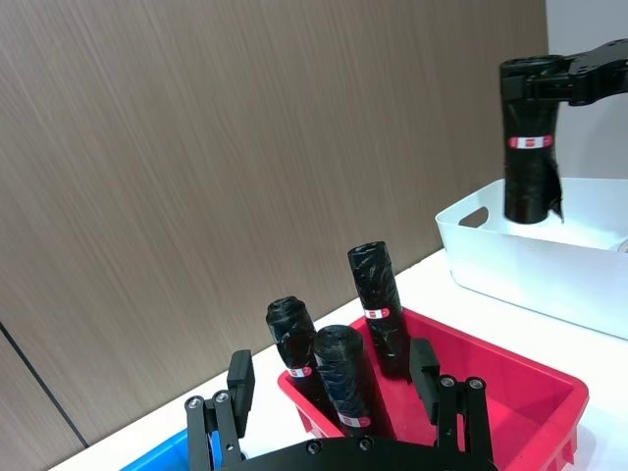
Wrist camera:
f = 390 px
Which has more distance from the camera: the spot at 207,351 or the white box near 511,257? spot at 207,351
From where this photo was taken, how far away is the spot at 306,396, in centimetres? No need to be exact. 40
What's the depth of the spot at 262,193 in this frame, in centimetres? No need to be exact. 56
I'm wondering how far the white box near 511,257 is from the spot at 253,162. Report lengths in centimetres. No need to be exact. 37
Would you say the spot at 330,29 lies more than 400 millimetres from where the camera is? Yes
